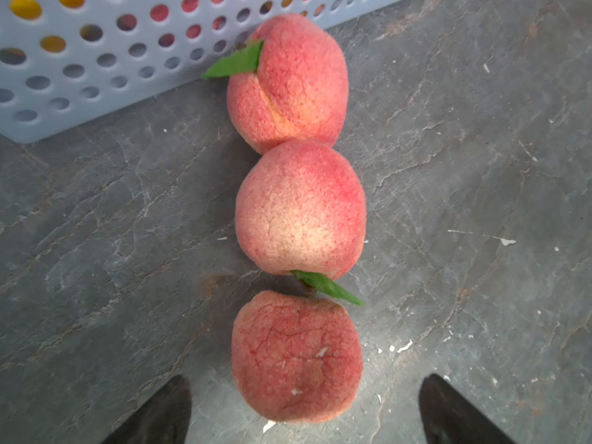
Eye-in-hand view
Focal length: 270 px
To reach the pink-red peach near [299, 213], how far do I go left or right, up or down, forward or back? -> Left 0.002 m, up 0.046 m, forward 0.037 m.
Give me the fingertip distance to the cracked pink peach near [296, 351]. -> About 0.026 m.
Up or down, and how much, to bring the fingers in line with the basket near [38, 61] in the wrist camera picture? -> Up 0.098 m.
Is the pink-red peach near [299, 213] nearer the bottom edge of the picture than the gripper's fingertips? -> No.
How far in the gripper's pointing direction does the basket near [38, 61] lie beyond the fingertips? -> About 0.065 m.
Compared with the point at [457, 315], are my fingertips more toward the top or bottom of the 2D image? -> Bottom.
